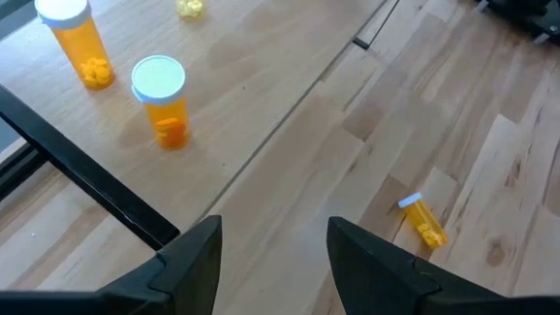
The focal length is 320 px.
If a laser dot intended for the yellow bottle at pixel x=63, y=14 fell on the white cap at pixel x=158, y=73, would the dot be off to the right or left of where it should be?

Right

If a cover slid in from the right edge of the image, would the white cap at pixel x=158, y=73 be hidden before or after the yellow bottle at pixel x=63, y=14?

Before

